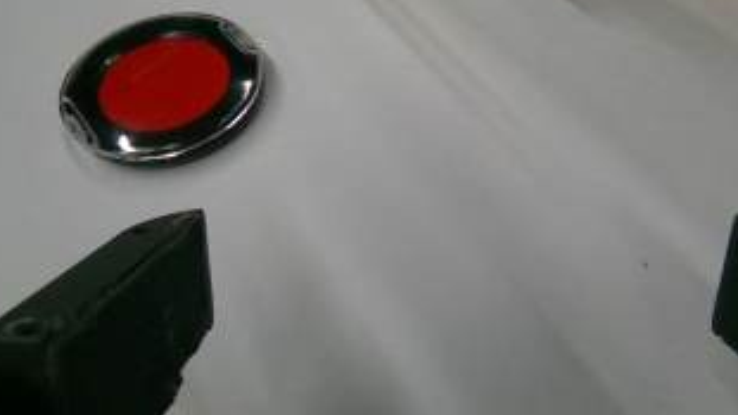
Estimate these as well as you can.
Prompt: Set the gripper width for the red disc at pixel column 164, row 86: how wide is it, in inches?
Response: 1.5 inches

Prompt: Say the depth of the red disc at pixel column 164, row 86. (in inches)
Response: 6.3 inches

